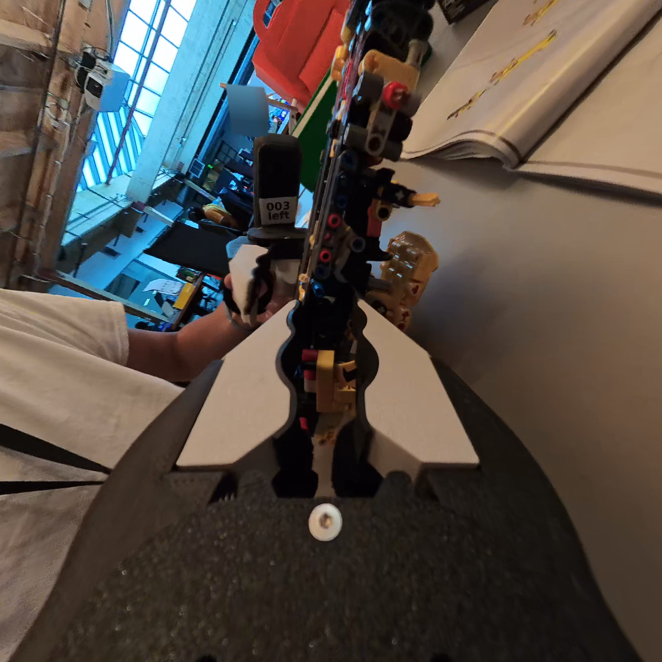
Q: Depth order question: does the model at (343,222) come after the green bin at (315,125) going away from the camera?
[A] No
[B] Yes
A: A
Q: Camera distance of the red bin at (297,46)?
[A] 81 cm
[B] 161 cm
A: A
Q: Give the depth of the spot at (307,438) relative to the camera.
[A] 15 cm
[B] 30 cm
[C] 128 cm
[D] 62 cm
A: A
Q: For the spot at (6,65) and the spot at (528,403), how much farther from the camera is the first?
[A] 591 cm
[B] 305 cm
A: B
